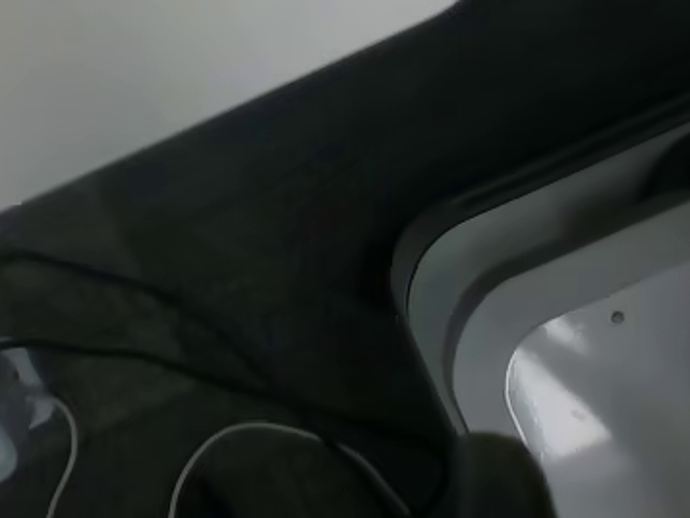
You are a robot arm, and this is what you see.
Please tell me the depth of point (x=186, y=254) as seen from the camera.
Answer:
About 1.26 metres from the camera.
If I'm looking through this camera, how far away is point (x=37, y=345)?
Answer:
I'd say 1.27 metres.
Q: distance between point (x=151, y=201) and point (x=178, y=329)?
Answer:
~0.14 metres
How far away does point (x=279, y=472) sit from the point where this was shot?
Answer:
Close to 1.33 metres.
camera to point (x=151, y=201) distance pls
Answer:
I'd say 1.25 metres.
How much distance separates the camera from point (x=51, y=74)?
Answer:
Close to 0.41 metres.
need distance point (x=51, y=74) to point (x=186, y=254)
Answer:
Around 0.86 metres, point to point.
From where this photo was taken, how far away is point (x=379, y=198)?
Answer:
That's 1.27 metres.
